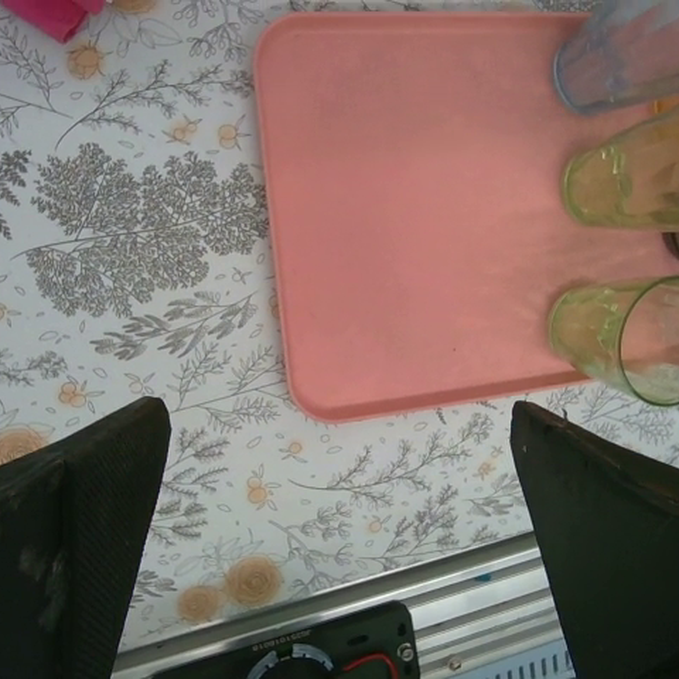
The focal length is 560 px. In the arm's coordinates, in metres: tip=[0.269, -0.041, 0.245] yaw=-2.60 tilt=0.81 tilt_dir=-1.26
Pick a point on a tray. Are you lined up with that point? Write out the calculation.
Tray: pixel (408, 227)
Where the gripper would land if it went straight down: (259, 338)
Offset right in the image ≈ 0.105 m
Offset up in the image ≈ 0.077 m
Image right, in the arm's axes = (cos(yaw), sin(yaw)) = (cos(-2.60), sin(-2.60)) = (-0.857, -0.516)
Image up, in the arm's axes = (-sin(yaw), cos(yaw)) = (0.516, -0.857)
Move = offset right × image right + offset up × image up = 0.105 × (-0.857, -0.516) + 0.077 × (0.516, -0.857) = (-0.050, -0.120) m
New position = tip + move = (0.269, -0.041) + (-0.050, -0.120) = (0.219, -0.161) m
Distance to move = √((-0.050)² + (-0.120)²) = 0.130 m
Lined up (within 0.02 m)? 0.130 ≥ 0.02, so no
